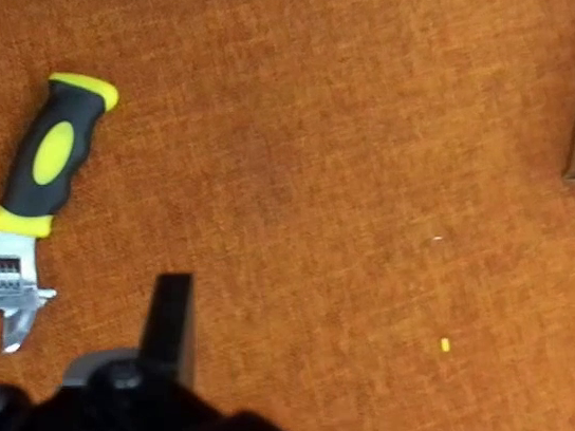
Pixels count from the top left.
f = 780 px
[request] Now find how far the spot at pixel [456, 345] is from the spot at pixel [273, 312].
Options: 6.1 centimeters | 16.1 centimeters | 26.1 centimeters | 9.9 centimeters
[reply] 9.9 centimeters
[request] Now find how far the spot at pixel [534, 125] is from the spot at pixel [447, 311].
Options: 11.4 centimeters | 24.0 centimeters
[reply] 11.4 centimeters
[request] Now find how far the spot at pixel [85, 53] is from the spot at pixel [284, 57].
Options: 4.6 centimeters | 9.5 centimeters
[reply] 9.5 centimeters
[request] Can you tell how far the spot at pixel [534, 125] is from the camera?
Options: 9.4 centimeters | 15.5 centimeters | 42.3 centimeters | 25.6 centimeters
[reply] 42.3 centimeters
